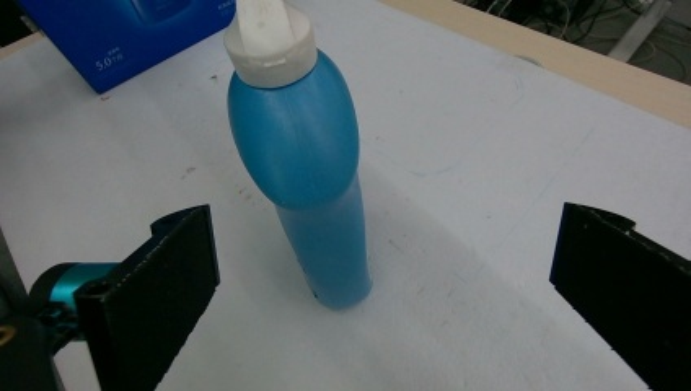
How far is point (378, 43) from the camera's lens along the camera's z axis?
43.7cm

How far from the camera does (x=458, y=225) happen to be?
286 mm

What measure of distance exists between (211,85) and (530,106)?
355 millimetres

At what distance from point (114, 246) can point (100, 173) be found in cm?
9.8

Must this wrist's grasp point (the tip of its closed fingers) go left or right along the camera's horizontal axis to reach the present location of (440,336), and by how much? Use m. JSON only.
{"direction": "right", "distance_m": 0.056}

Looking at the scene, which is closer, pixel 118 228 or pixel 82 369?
pixel 82 369

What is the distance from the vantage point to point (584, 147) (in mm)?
317

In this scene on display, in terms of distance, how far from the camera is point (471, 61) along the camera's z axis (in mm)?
401

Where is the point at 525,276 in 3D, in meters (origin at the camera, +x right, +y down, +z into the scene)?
(0.132, 0.059, 0.257)

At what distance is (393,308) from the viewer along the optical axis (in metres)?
0.254

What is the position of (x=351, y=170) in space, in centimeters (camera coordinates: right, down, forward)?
(0.3, -1.0, 14.9)

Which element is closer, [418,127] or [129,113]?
[418,127]

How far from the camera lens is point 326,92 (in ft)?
0.445

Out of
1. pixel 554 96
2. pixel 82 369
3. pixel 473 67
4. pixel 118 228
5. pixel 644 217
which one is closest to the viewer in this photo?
pixel 82 369

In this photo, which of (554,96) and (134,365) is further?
(554,96)

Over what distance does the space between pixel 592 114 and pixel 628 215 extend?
4.46 inches

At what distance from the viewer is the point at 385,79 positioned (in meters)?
0.398

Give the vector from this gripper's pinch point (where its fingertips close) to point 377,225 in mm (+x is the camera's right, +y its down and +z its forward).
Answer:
(18, 19, 181)

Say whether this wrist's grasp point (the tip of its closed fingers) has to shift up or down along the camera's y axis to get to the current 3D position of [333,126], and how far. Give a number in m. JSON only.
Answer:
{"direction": "up", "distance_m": 0.033}

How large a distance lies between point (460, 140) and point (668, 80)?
24.5 centimetres

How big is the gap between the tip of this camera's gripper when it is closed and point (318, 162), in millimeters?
37

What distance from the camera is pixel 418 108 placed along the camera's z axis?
36.6 cm

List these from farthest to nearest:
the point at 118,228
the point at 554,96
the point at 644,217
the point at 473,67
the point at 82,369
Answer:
the point at 473,67 > the point at 554,96 > the point at 118,228 > the point at 644,217 > the point at 82,369

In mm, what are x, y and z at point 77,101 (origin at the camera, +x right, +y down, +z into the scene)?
(-328, -114, 430)

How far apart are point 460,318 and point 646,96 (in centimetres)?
31.2

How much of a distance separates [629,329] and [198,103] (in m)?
0.426

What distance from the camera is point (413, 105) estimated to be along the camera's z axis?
37.0cm
